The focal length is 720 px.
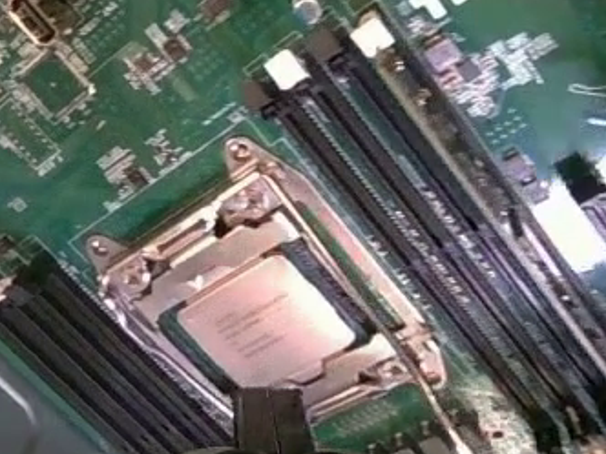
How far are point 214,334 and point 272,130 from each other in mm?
68

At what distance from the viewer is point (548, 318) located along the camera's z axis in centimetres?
21.5

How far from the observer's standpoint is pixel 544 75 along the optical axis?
18.2 cm

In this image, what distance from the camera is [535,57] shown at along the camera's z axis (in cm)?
18.0

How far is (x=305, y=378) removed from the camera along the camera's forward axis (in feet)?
0.76

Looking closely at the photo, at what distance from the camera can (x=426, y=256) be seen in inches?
8.16

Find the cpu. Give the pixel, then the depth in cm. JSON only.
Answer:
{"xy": [260, 321], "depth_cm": 21.7}

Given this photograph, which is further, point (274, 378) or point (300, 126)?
point (274, 378)

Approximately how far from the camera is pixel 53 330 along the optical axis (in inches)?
9.10

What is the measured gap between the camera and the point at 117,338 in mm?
231

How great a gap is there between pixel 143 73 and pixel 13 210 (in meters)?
0.07

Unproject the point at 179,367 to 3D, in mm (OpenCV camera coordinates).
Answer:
(-41, 46, 235)

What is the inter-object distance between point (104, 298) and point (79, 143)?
51 mm

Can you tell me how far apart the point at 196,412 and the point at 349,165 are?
107 millimetres

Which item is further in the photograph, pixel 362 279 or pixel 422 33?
pixel 362 279

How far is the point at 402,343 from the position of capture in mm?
225

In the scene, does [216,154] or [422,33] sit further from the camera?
[216,154]

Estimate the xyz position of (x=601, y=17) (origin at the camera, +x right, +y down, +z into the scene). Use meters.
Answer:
(0.069, -0.049, 0.174)
